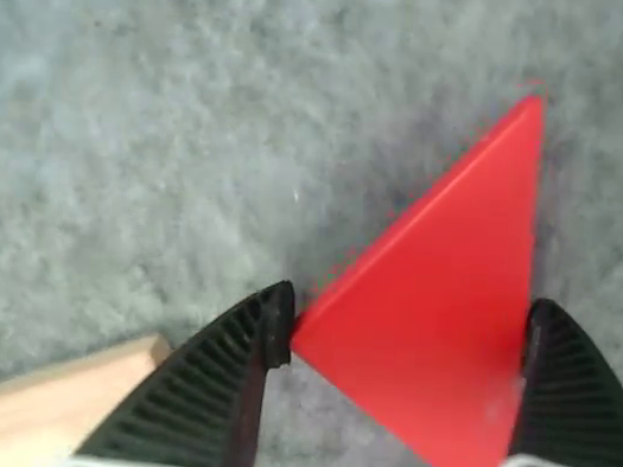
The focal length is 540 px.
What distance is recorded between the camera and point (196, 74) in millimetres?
119

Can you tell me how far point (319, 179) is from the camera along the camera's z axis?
12.5 centimetres

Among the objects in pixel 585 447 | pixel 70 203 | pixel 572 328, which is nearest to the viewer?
pixel 585 447

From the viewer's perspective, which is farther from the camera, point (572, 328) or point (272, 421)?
point (272, 421)

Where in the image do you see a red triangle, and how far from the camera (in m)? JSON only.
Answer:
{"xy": [444, 276], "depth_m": 0.113}

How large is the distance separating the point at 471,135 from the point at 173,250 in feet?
0.248

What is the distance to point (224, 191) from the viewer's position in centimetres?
12.8

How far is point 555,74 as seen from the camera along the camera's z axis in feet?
0.374

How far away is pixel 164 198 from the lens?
0.424 ft

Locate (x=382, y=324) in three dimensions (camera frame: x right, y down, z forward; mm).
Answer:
(16, 20, 118)

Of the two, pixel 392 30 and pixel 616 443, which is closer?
pixel 616 443

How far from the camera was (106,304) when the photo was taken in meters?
0.139

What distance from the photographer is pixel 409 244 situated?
0.111 meters

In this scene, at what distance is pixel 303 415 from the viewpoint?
0.146 m

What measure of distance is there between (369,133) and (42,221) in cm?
8.2

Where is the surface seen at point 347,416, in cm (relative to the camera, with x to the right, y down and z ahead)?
(1.0, 4.9, 14.6)

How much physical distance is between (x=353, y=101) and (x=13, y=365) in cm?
11.2

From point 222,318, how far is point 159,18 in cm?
6.6
